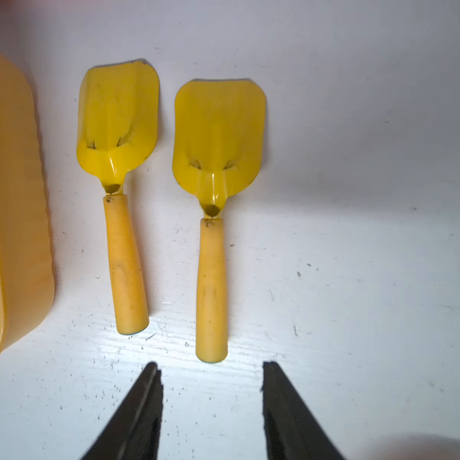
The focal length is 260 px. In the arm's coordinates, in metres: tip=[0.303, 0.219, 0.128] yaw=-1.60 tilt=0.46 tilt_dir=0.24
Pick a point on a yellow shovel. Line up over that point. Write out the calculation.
Yellow shovel: at (219, 109)
Going straight down, the gripper lands at: (227, 298)
Offset right in the picture ≈ -0.007 m
Offset up in the picture ≈ 0.130 m
Picture right, in the arm's axes = (cos(yaw), sin(yaw)) = (cos(-1.60), sin(-1.60)) = (-0.029, -1.000)
Picture up, in the arm's axes = (-sin(yaw), cos(yaw)) = (1.000, -0.029)
Move = offset right * picture right + offset up * picture up = -0.007 * (-0.029, -1.000) + 0.130 * (1.000, -0.029) = (0.130, 0.003) m
Goal = tip + move = (0.303, 0.219) + (0.130, 0.003) = (0.433, 0.222) m
Distance to move = sqrt(0.130^2 + 0.003^2) = 0.130 m
Lined up before moving (within 0.02 m)? 0.130 >= 0.02, so no
